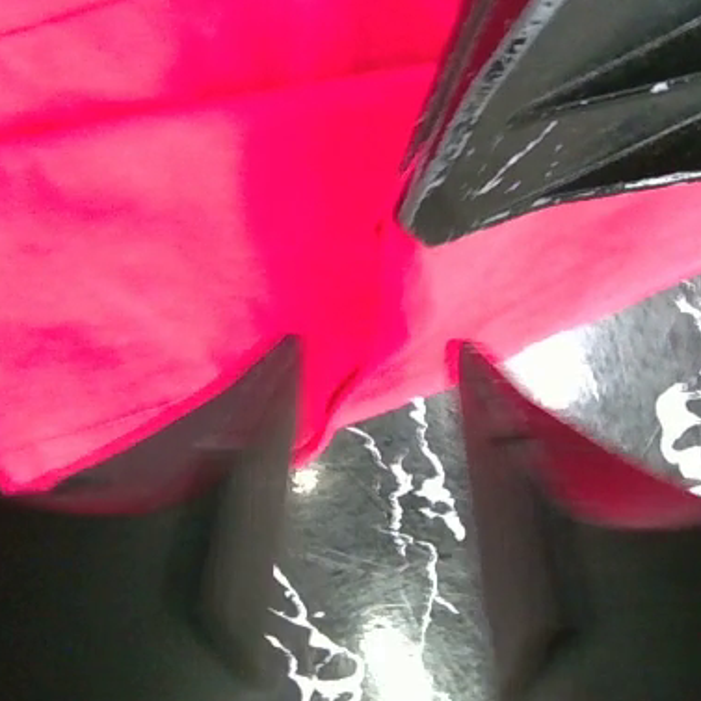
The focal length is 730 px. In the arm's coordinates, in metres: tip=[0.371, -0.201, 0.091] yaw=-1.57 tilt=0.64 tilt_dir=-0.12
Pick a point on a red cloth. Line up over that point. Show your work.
Red cloth: at (121, 54)
Where the gripper would land: (360, 282)
Offset right in the picture: about -0.065 m
Offset up in the picture: about 0.063 m
Picture right, in the arm's axes = (cos(yaw), sin(yaw)) = (cos(-1.57), sin(-1.57)) = (0.001, -1.000)
Picture up, in the arm's axes = (-sin(yaw), cos(yaw)) = (1.000, 0.001)
Move = offset right * picture right + offset up * picture up = -0.065 * (0.001, -1.000) + 0.063 * (1.000, 0.001) = (0.063, 0.065) m
New position = tip + move = (0.371, -0.201) + (0.063, 0.065) = (0.434, -0.136) m
Length of the move = sqrt(0.063^2 + 0.065^2) = 0.091 m
Already lined up (within 0.02 m)? 0.091 >= 0.02, so no
